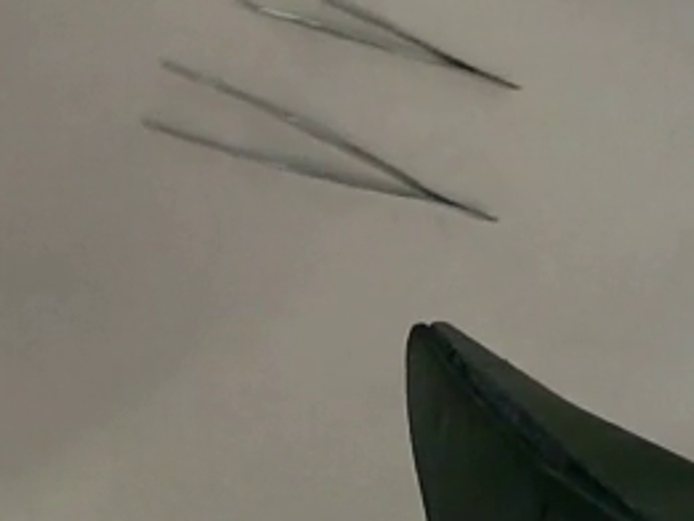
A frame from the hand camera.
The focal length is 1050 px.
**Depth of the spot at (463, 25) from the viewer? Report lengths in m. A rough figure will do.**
0.38 m

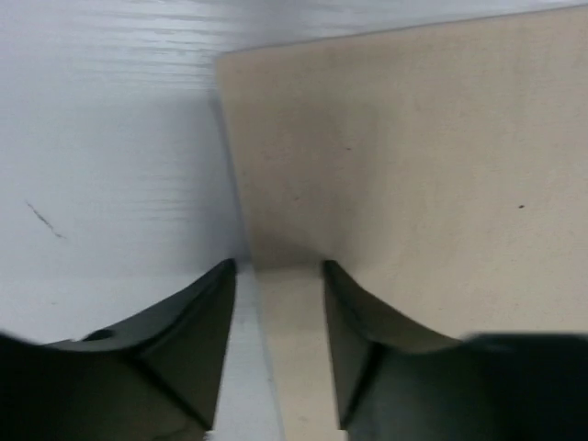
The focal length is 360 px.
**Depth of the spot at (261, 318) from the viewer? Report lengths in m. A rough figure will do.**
0.17 m

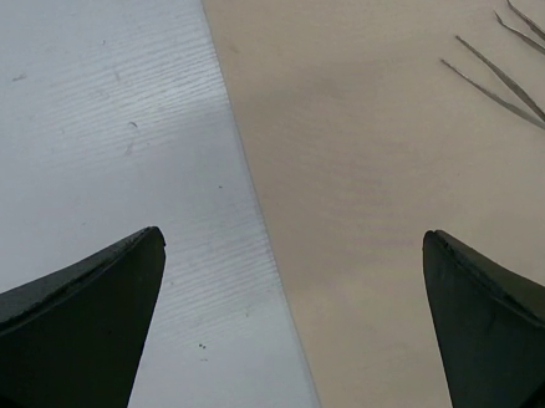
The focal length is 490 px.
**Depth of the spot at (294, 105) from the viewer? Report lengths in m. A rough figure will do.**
0.33 m

